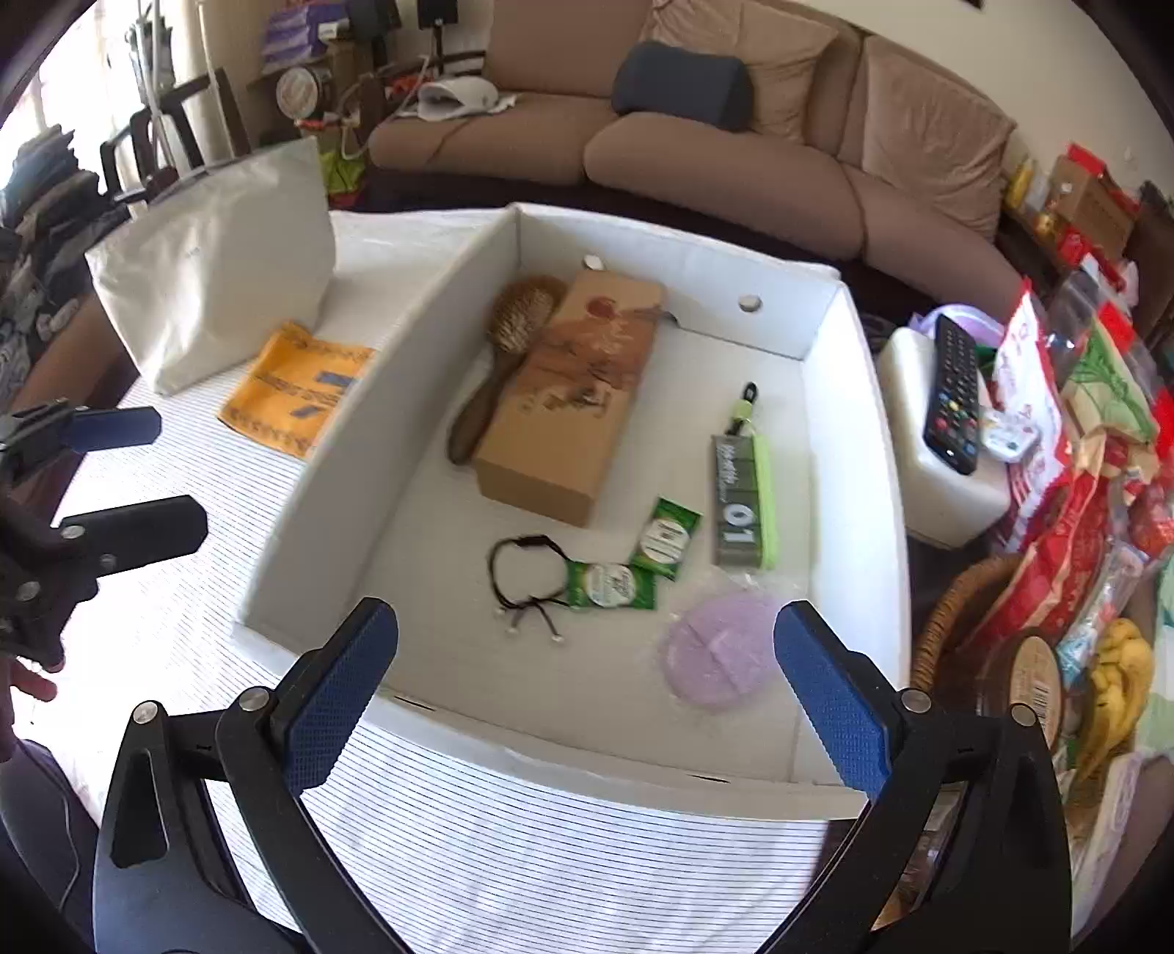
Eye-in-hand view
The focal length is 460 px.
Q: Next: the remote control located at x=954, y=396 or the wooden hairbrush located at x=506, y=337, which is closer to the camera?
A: The remote control, by the look of it.
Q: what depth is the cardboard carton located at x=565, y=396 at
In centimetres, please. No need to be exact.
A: It's roughly 31 centimeters from the lens.
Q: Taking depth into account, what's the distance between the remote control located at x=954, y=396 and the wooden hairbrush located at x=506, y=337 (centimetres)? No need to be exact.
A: They're about 37 centimeters apart.
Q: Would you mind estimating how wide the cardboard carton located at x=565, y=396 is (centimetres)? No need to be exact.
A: About 8 centimeters.
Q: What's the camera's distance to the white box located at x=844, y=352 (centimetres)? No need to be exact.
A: Roughly 32 centimeters from the viewpoint.
